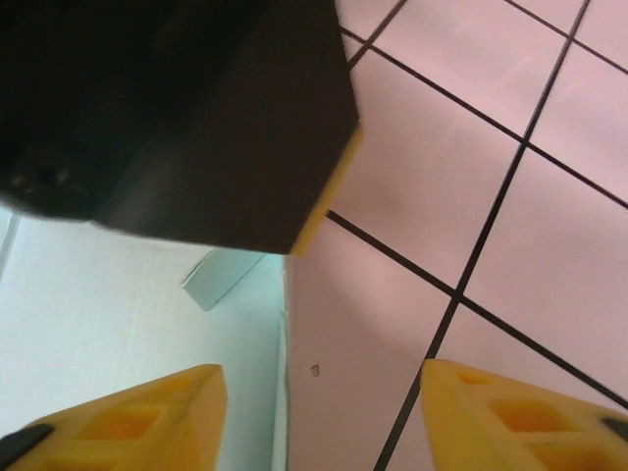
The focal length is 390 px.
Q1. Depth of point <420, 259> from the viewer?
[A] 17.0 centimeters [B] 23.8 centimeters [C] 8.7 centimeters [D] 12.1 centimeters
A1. [A] 17.0 centimeters

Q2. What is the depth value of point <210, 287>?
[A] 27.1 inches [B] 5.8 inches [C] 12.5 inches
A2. [B] 5.8 inches

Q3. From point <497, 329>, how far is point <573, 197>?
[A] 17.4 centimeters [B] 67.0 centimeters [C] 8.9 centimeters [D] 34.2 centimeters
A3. [C] 8.9 centimeters

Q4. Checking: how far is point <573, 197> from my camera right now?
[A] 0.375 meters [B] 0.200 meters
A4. [B] 0.200 meters

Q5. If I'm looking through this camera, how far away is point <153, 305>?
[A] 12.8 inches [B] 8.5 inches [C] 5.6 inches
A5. [C] 5.6 inches

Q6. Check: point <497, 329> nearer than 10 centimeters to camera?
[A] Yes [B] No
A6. [B] No

